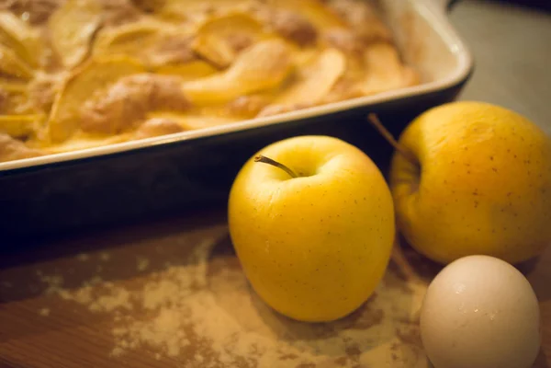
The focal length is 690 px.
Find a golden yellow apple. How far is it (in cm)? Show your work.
Position in the image: (312, 226)
Edges: (297, 136), (327, 320)
Size in the image = √((327 - 297)² + (320 - 136)²) = 186 px
Real size ≈ 7.2 cm
Distance from the camera = focal length × real size / size in the image = 690 × 7.2 / 186 = 26.7 cm
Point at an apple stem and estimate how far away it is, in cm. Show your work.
Position in the image: (391, 138)
Edges: (368, 114), (416, 165)
Size in the image = √((416 - 368)² + (165 - 114)²) = 70 px
Real size ≈ 3.1 cm
Distance from the camera = focal length × real size / size in the image = 690 × 3.1 / 70 = 30.6 cm
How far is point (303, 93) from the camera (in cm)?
34.7
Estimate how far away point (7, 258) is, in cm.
31.5
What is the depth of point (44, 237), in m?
0.318
